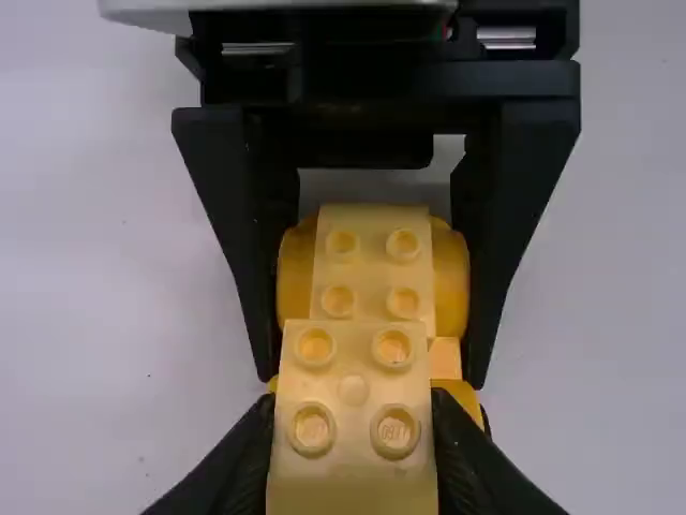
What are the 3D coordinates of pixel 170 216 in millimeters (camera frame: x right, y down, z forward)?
(-73, -18, 169)

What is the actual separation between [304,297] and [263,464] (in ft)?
0.162

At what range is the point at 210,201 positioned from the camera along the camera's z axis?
0.108m

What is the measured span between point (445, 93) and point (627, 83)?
0.527 ft

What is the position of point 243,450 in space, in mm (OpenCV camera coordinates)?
(-17, 30, 67)

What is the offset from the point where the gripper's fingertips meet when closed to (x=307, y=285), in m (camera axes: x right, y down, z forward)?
(-0.013, -0.028, 0.020)

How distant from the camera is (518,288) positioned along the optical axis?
0.495 feet

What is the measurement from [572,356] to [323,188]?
11.1 cm

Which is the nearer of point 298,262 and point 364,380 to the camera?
point 364,380

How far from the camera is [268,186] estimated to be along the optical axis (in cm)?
11.7

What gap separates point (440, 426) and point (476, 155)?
0.259 feet

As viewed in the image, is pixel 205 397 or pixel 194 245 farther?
pixel 194 245

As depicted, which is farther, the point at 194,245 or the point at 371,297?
the point at 194,245

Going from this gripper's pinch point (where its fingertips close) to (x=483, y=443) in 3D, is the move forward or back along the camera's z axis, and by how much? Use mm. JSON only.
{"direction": "back", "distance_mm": 28}

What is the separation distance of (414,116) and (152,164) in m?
0.126

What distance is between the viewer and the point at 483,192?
0.364ft

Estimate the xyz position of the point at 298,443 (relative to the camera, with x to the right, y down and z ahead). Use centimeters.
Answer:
(-1.0, 3.5, 8.0)

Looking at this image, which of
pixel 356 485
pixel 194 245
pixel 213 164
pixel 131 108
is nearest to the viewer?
pixel 356 485

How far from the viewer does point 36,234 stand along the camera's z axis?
0.166 meters

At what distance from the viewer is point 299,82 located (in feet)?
0.324

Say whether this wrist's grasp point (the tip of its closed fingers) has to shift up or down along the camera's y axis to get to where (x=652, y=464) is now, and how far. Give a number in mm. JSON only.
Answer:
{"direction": "down", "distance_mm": 26}

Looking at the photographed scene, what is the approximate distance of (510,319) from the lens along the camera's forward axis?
0.145 m

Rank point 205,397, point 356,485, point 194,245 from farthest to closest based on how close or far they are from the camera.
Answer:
point 194,245
point 205,397
point 356,485

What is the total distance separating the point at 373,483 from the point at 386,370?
0.021 m

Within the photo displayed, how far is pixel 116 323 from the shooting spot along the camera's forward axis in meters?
0.147

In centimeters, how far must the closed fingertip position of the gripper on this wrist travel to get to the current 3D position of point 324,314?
2.4

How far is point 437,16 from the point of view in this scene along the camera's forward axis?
0.285 feet
